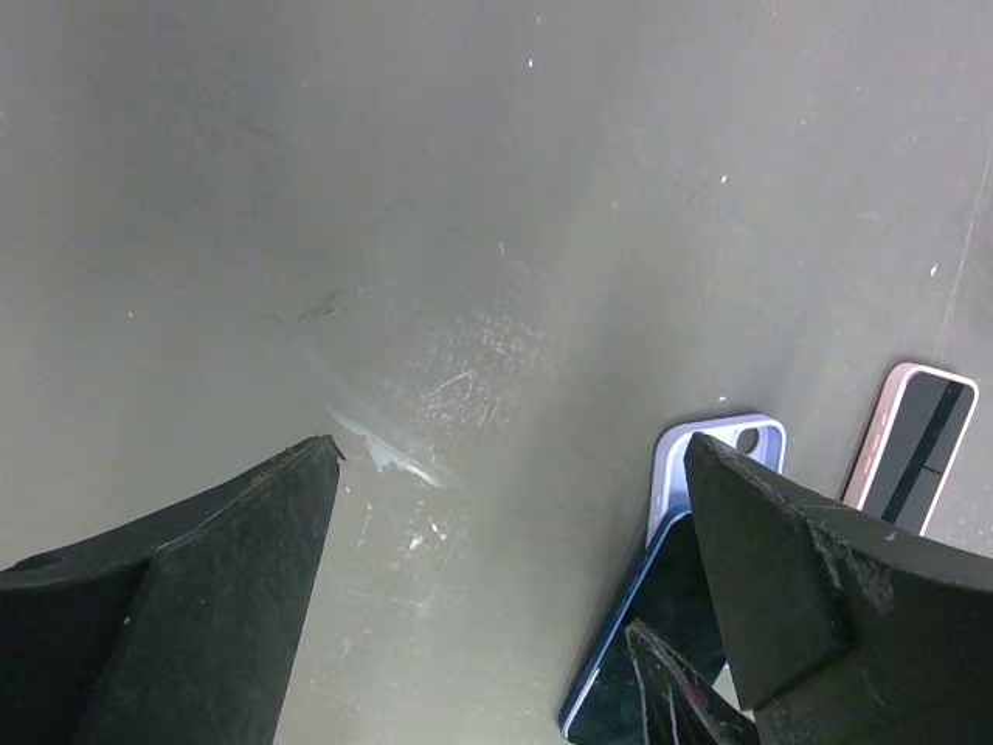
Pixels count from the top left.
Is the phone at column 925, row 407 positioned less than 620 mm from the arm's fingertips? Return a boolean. True
